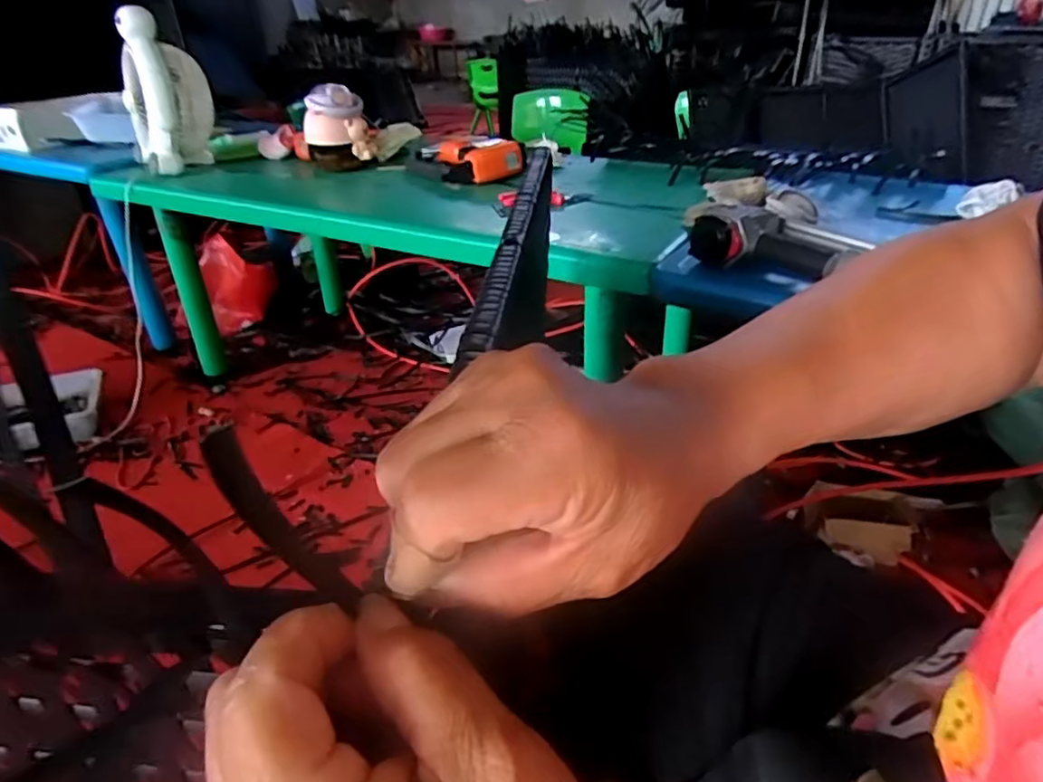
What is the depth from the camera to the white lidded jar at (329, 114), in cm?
122.7
